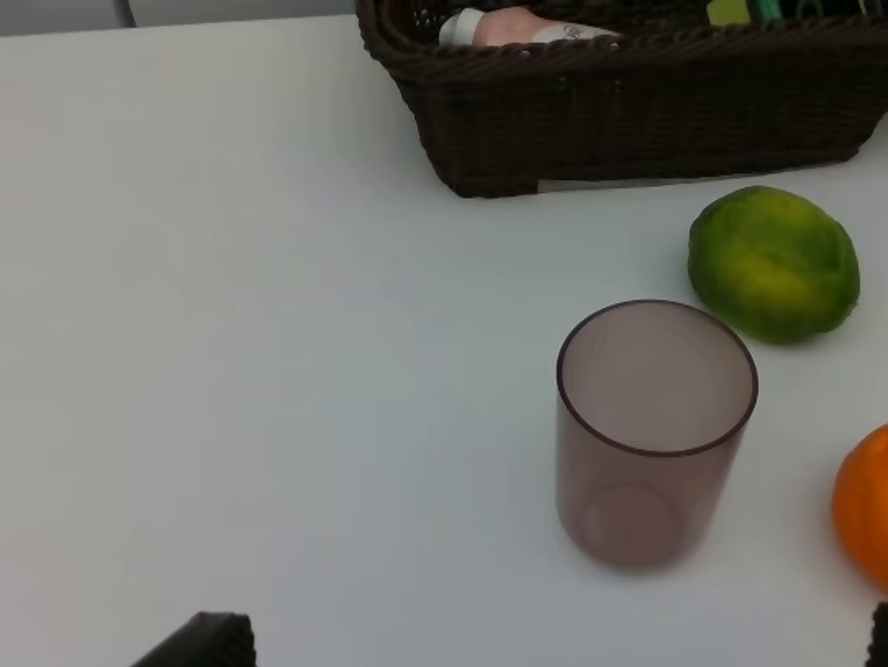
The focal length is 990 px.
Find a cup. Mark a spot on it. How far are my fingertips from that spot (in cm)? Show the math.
Where the fingertips would meet: pixel (560, 640), depth ≈ 12.4 cm
Cup: pixel (657, 377), depth ≈ 35.9 cm
Forward = object depth - fingertip depth = 35.9 - 12.4 = 23.5 cm
Right of the fingertips ≈ 4.2 cm
Down from the fingertips ≈ -3.8 cm
Distance = sqrt(forward^2 + right^2 + down^2) = sqrt(23.5^2 + 4.2^2 + (-3.8)^2) = 24.2 cm
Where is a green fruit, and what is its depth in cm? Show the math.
Location: (774, 266)
Edge pixels: (703, 212), (845, 319)
Apparent size = sqrt((845 - 703)^2 + (319 - 212)^2) = 178 px
True size ≈ 7.9 cm
Distance from the camera = focal length * true size / apparent size = 990 * 7.9 / 178 = 43.9 cm
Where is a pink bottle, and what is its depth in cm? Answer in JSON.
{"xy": [508, 25], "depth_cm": 51.3}
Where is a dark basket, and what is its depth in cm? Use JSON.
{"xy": [682, 97], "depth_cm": 47.2}
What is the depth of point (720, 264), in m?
0.444
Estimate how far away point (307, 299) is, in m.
0.472
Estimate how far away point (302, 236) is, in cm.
49.8
